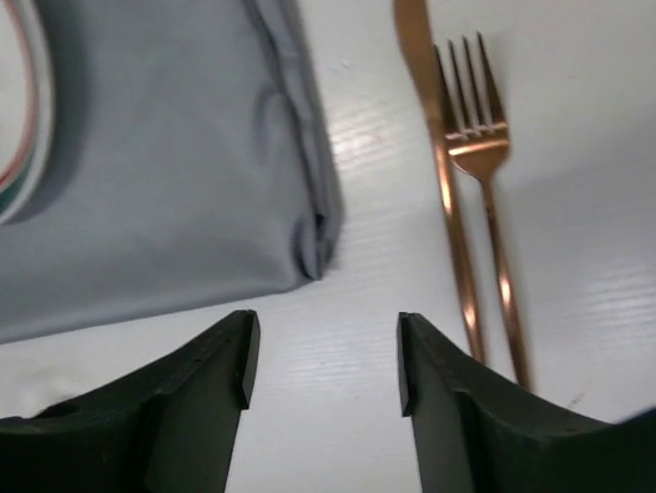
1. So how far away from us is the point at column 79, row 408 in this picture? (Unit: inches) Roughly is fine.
3 inches.
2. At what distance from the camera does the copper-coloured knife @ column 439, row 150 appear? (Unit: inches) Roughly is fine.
Close to 9 inches.
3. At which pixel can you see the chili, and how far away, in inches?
I don't see any chili in this image.
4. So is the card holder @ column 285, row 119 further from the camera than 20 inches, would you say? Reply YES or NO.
I don't see the card holder anywhere in the frame.
